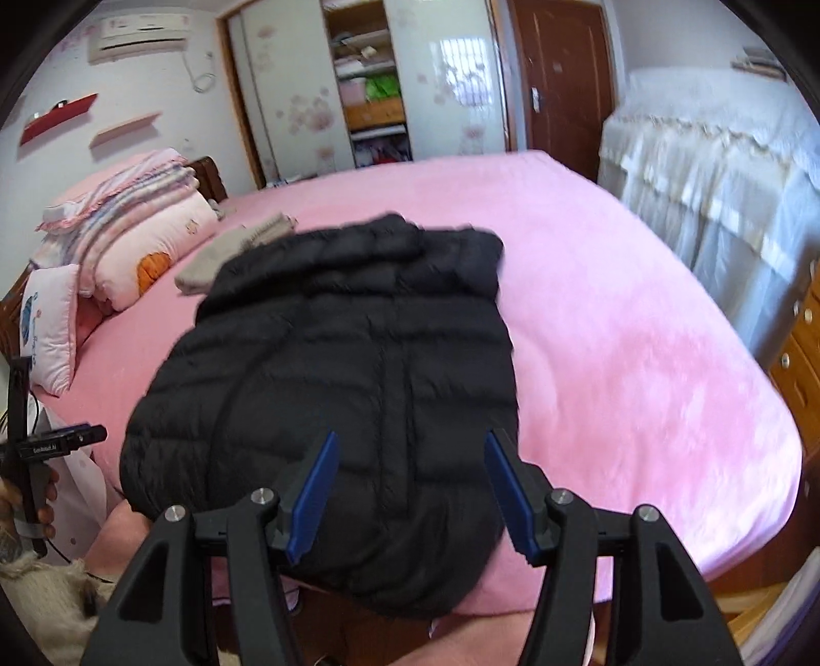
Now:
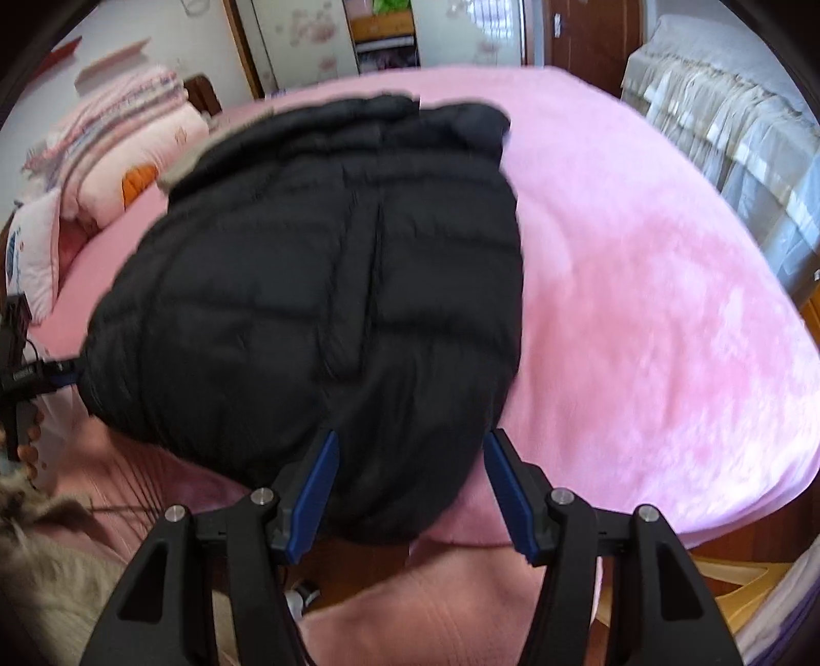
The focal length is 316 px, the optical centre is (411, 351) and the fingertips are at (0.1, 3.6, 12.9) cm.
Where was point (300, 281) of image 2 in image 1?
[352, 439]
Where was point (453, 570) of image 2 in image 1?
[476, 632]
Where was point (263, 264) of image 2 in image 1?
[319, 422]
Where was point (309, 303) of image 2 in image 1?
[365, 459]
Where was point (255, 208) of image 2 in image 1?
[298, 357]
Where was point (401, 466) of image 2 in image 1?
[440, 569]
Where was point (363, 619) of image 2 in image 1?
out of view
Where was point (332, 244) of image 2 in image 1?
[374, 407]
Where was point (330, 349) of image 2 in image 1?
[385, 495]
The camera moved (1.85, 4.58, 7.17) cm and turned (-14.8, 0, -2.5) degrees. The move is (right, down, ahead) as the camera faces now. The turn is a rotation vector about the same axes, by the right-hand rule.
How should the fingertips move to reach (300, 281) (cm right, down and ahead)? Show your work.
Same point in image 1: (352, 439)
Lens distortion: too large to triangulate
Estimated depth: about 17.1 cm
Right of the camera: about -6.4 cm
Down from the camera: about -4.1 cm
Offset = (right, down, depth) - fingertips = (-6.4, -4.1, 17.1) - (0.1, 3.6, 12.9) = (-6.5, -7.7, 4.2) cm
Would closing now pinch that exact spot? no
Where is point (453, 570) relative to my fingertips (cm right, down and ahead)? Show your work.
Same point in image 1: (476, 632)
Lens distortion: too large to triangulate
Estimated depth: about 16.3 cm
Right of the camera: about 2.7 cm
Down from the camera: about 13.8 cm
Offset = (right, down, depth) - fingertips = (2.7, 13.8, 16.3) - (0.1, 3.6, 12.9) = (2.6, 10.2, 3.4) cm
Would closing now pinch that exact spot? no
